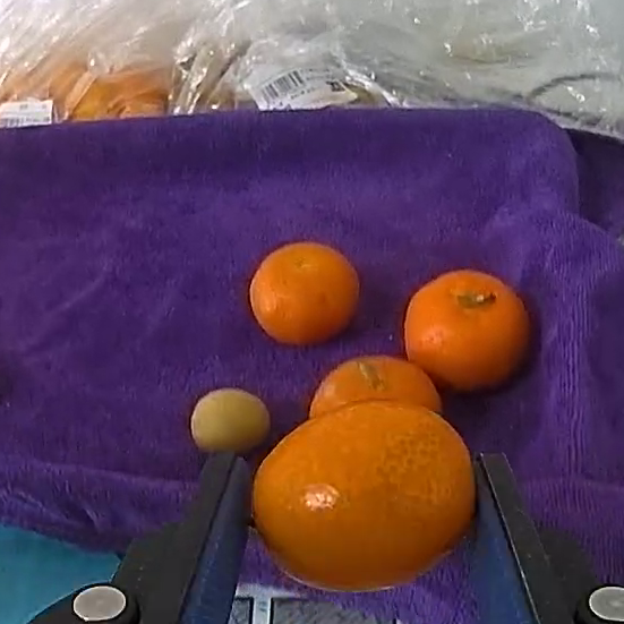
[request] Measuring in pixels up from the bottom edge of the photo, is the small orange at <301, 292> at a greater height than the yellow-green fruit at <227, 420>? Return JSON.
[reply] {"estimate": "yes"}
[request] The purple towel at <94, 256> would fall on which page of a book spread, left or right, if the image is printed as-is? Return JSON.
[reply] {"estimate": "left"}
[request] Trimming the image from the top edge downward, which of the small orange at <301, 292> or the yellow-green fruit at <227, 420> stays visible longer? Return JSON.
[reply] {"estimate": "the yellow-green fruit"}
